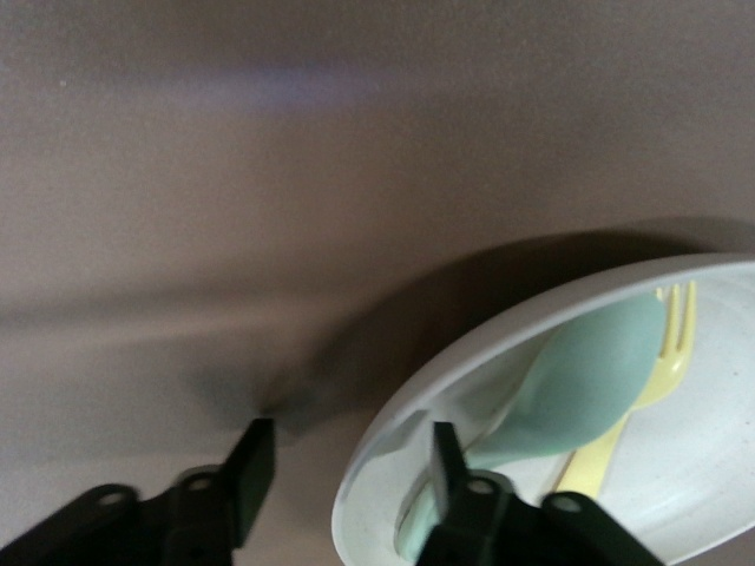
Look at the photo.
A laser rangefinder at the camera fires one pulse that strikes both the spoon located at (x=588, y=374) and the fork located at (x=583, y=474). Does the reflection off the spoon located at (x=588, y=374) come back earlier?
yes
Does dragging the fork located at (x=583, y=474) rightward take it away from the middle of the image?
yes
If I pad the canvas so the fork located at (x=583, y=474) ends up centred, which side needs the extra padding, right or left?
right
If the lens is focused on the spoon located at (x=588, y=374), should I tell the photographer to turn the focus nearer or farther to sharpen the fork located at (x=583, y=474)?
farther
